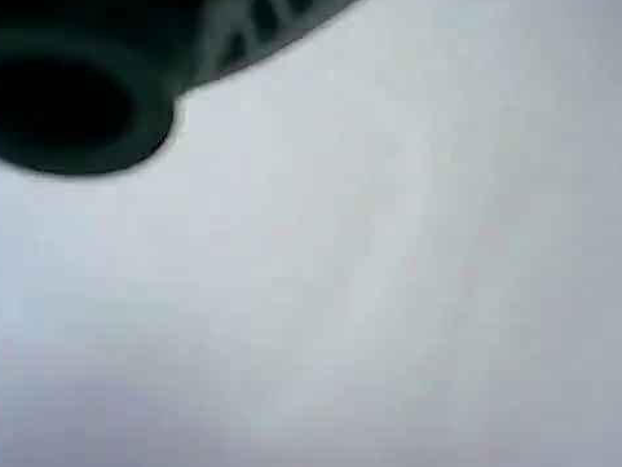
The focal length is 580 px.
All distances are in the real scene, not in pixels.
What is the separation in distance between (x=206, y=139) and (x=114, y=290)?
60mm

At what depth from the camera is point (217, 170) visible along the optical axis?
0.182 m

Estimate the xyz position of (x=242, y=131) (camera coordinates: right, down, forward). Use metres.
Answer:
(-0.020, -0.031, 0.178)

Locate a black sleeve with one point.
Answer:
(49,102)

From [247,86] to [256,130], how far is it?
13 mm

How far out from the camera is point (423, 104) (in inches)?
6.76

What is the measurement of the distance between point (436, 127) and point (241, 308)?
8.6cm

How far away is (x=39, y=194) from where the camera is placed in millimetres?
188

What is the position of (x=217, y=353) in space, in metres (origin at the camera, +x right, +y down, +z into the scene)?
(-0.032, 0.041, 0.200)

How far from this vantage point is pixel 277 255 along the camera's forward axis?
188 millimetres

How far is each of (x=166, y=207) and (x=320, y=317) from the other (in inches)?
2.38

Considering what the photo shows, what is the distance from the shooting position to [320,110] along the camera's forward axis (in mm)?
175

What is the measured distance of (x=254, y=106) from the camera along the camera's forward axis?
17.5 cm

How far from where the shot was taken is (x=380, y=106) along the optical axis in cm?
17.3

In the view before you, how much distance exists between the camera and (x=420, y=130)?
0.174 m
